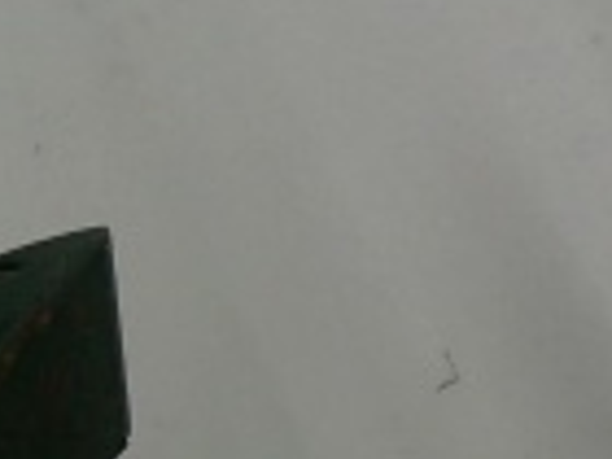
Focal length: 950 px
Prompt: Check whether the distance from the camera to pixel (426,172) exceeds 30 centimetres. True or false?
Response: false

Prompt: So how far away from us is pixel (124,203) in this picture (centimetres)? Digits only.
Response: 23.7

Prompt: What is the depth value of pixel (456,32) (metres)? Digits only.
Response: 0.220

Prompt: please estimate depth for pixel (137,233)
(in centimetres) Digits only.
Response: 23.5

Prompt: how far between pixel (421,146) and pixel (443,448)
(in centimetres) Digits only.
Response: 6.9

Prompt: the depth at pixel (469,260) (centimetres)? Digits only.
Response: 21.5

